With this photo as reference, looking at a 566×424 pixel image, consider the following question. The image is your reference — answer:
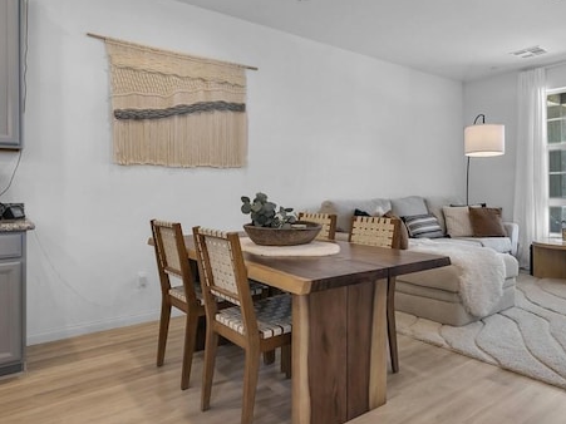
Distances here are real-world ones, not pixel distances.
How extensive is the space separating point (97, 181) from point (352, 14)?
2.61m

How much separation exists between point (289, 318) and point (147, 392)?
3.06ft

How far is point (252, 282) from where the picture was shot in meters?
2.73

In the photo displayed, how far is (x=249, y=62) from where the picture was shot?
4.09 meters

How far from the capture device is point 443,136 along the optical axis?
6.01 m

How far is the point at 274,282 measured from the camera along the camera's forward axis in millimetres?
1785

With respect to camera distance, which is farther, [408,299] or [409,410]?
[408,299]

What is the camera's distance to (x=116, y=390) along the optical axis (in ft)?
7.98

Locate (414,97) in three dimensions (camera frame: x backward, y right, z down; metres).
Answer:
(-5.61, 1.78, -1.55)

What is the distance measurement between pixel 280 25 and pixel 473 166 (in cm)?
370

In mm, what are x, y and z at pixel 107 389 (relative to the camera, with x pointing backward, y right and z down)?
(-2456, -934, 950)

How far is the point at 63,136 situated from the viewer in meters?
3.24

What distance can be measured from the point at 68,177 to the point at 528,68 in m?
5.50

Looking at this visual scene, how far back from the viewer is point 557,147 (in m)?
5.35

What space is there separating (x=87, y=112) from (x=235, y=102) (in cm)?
123

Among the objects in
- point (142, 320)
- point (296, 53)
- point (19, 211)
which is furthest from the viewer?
point (296, 53)

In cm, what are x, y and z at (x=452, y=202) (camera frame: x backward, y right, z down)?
(-584, 238, -13)

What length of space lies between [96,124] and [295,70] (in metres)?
2.04

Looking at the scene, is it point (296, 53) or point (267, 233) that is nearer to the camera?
point (267, 233)

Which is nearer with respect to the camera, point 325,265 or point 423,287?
point 325,265

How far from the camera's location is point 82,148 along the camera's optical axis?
332 centimetres

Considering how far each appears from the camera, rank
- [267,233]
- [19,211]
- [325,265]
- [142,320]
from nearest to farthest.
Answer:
[325,265], [267,233], [19,211], [142,320]

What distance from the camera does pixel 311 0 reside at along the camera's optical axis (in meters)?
3.56
